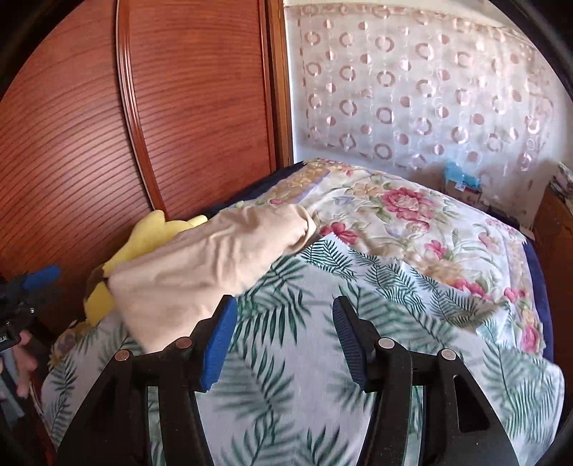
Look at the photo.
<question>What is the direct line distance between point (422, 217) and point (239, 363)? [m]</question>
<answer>0.795 meters</answer>
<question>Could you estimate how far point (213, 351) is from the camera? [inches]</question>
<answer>3.0 inches</answer>
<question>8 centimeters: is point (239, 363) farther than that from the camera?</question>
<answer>yes</answer>
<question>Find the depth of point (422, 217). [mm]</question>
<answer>710 millimeters</answer>
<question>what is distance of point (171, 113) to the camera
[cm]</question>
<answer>55.2 centimeters</answer>
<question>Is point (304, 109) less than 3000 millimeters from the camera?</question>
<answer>yes</answer>
